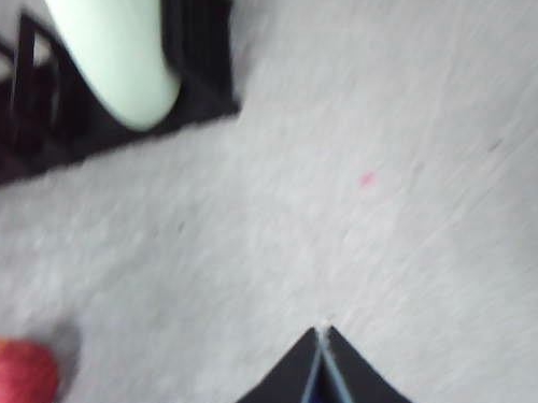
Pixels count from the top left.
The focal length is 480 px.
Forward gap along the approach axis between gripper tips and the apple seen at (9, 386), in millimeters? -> Still 179 millimeters.
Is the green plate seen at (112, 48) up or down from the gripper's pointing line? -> It's up in the gripper's frame.
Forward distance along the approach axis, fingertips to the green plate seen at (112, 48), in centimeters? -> 19.2 centimeters along the approach axis.
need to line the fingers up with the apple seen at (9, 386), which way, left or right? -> My answer: left.
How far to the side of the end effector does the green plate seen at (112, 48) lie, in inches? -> Should be 4.8 inches to the left.
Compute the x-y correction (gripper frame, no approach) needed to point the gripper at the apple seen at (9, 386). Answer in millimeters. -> Move 229 millimeters to the left and 152 millimeters down.
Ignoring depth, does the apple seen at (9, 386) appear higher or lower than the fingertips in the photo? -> In the photo, the apple seen at (9, 386) appears lower than the fingertips.
